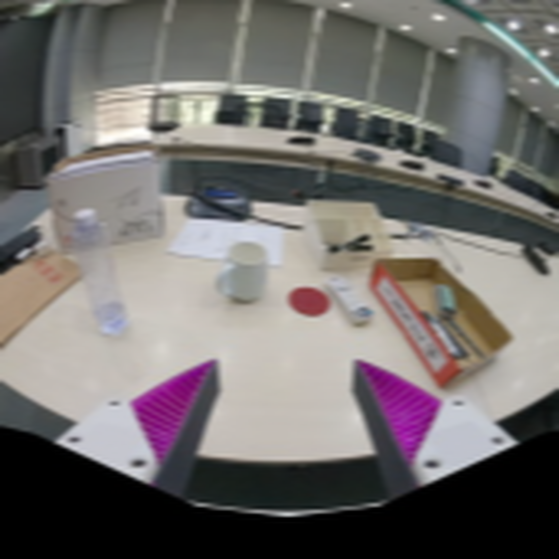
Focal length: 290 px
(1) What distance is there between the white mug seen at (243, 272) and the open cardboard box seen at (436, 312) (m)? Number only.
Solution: 0.479
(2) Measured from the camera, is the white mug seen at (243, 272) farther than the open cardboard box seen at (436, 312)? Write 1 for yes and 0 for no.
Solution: 0
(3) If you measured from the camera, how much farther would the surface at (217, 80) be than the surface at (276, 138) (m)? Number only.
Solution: 1.952
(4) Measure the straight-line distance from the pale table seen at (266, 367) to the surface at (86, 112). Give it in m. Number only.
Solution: 5.342
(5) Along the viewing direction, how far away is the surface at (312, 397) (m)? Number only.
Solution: 0.436
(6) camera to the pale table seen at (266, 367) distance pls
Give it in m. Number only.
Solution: 0.474
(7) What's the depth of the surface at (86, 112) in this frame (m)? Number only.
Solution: 3.402
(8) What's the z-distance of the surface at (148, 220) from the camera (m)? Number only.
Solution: 0.702
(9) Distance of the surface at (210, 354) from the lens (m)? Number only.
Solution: 0.480
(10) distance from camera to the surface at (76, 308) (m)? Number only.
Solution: 0.494
